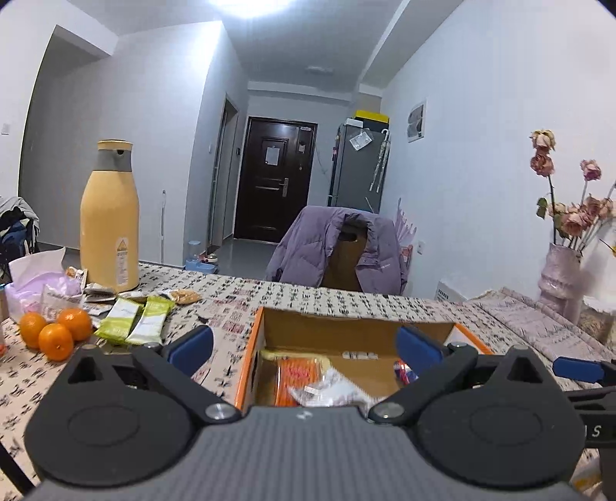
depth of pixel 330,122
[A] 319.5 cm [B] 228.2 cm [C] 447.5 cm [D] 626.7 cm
[C]
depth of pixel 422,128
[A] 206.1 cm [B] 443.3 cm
[A]
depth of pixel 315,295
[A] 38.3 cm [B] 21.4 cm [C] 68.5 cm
[C]
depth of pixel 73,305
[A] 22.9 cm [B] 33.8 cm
[B]
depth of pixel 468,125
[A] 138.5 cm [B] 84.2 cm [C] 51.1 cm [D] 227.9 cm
[A]
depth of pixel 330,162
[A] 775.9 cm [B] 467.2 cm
[B]
